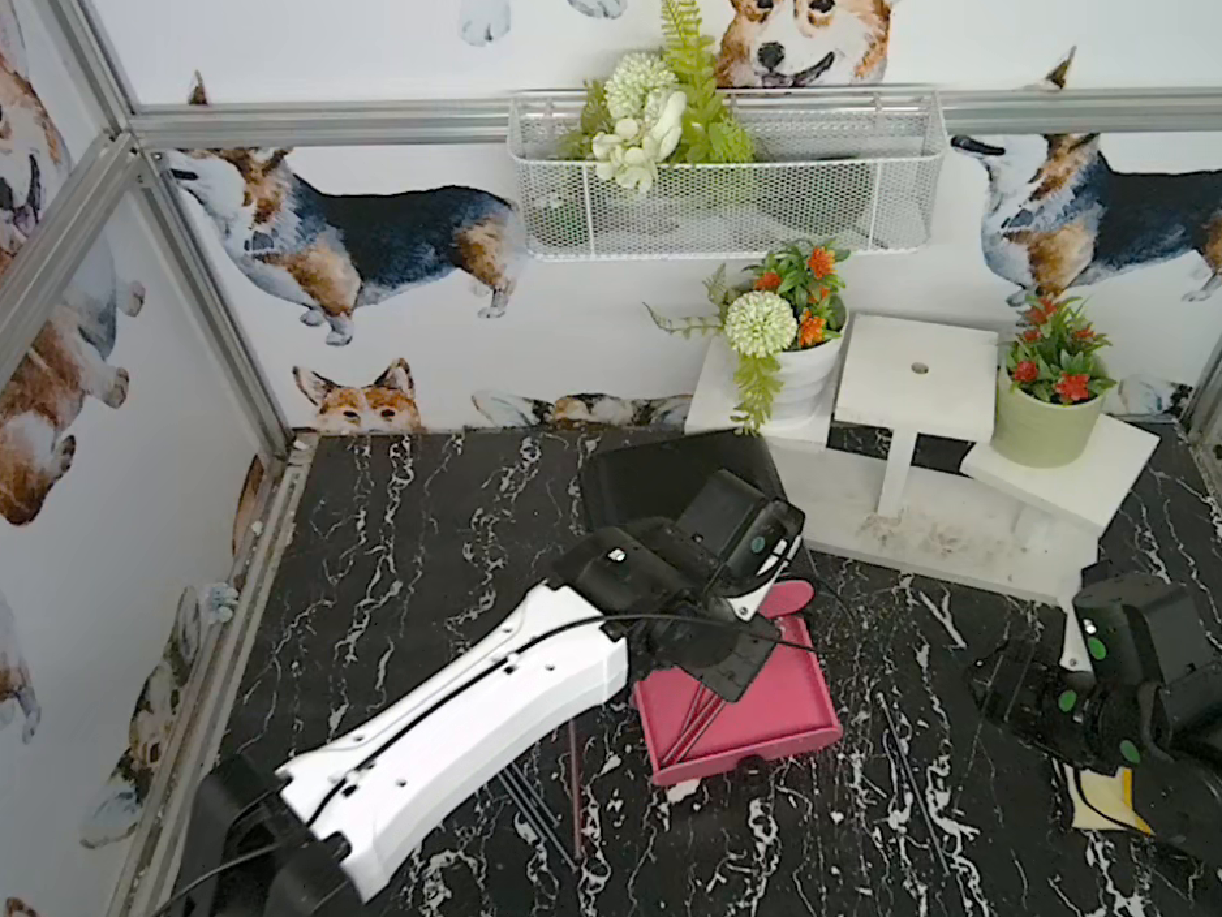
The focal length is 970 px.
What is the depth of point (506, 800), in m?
0.927
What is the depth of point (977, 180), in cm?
102.0
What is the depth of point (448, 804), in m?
0.485
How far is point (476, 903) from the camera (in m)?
0.868
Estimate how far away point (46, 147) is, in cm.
84.1
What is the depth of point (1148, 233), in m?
1.082
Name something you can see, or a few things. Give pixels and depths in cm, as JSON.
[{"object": "white wooden stand", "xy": [906, 469], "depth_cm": 107.6}, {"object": "green pot red flowers", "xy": [1053, 382], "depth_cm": 91.1}, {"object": "green fern with white flowers", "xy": [662, 107], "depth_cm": 79.7}, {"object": "white pot orange flowers", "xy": [781, 321], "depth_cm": 88.2}, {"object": "white wire basket", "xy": [822, 155], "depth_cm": 95.6}]
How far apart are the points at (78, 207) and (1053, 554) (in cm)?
101.9
